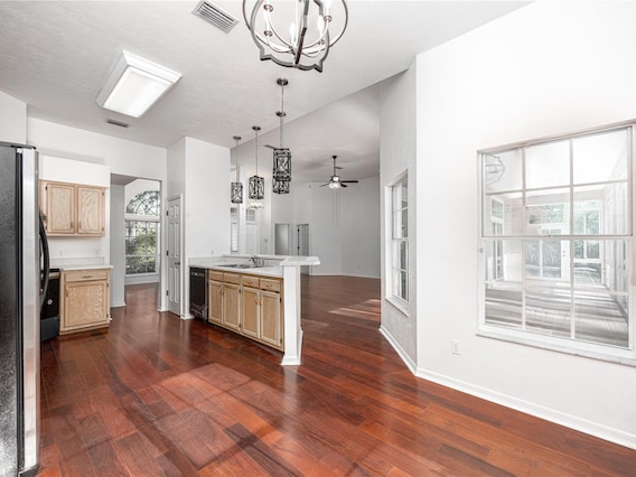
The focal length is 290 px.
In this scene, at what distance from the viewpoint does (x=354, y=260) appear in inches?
403

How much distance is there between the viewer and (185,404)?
7.54 ft

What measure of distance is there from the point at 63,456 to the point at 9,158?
1742 mm

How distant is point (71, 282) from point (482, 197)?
17.3 ft

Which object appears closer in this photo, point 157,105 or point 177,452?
point 177,452

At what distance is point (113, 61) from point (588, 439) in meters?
4.93

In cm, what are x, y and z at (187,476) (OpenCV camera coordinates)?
(-70, 129, 159)

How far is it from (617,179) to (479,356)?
1581 millimetres

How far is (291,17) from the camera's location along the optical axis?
2.29 metres

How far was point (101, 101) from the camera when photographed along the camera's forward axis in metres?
3.49

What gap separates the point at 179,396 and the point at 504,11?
399 cm

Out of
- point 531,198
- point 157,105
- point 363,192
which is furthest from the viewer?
point 363,192

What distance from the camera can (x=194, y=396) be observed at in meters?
2.41

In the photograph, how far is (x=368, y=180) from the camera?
987cm

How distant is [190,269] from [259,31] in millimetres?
3719

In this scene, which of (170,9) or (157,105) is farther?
(157,105)

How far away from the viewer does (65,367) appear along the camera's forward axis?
301cm

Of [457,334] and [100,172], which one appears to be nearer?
[457,334]

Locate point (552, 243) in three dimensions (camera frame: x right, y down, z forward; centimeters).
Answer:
(175, 4, 210)

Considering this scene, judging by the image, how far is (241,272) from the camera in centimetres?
377

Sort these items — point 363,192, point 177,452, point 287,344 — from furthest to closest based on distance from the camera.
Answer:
1. point 363,192
2. point 287,344
3. point 177,452

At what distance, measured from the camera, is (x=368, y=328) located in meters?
4.19

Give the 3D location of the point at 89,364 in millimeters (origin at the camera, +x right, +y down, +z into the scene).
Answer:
(-2366, 1307, 3083)
